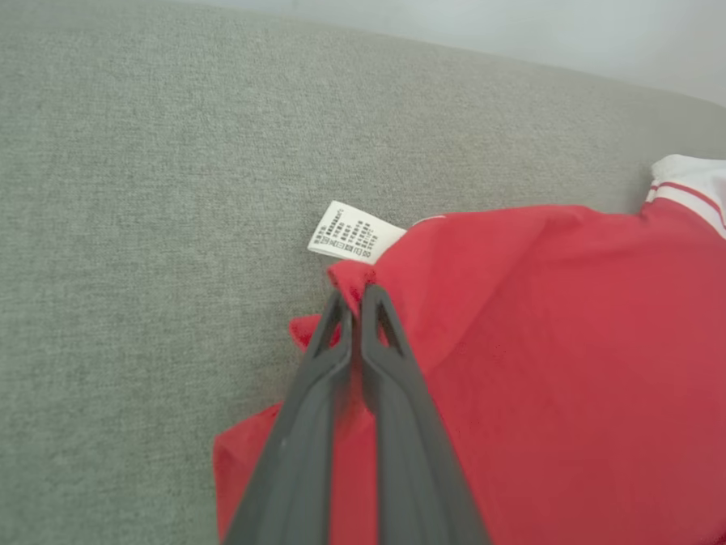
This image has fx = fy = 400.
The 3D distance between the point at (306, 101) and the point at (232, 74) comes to 1.5in.
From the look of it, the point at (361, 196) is 7.1in from the camera.
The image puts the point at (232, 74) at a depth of 7.7in.
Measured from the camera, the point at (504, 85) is 11.4in away.
